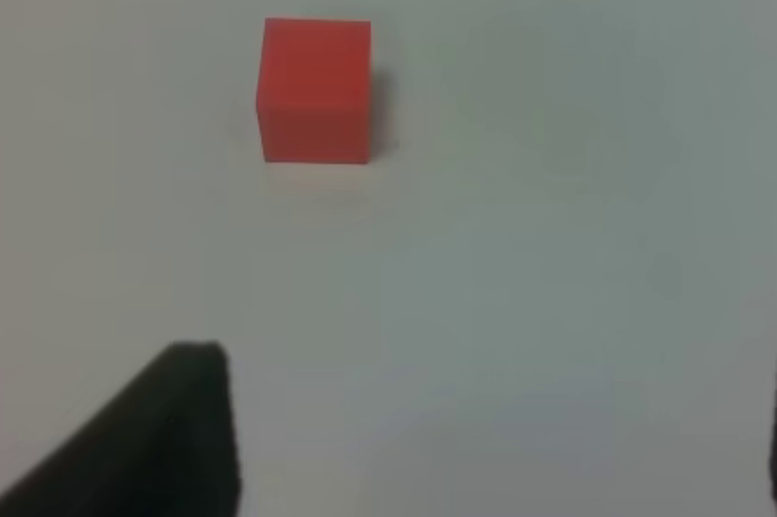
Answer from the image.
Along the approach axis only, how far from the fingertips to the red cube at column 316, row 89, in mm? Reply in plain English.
In the pointing direction, the distance still to close between the jaws and the red cube at column 316, row 89 is 262 millimeters.
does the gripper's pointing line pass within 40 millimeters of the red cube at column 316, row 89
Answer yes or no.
No.
